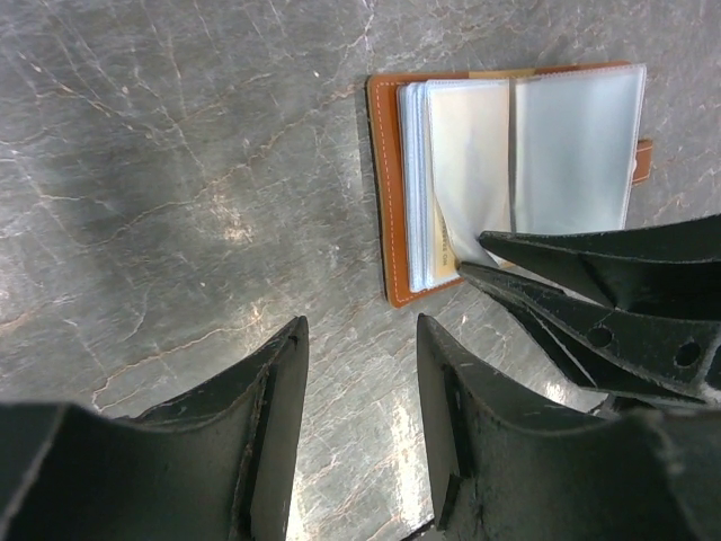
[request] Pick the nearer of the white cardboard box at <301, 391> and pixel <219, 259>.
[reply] Not found.
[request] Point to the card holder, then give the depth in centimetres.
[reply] <390, 192>, 19.6 centimetres
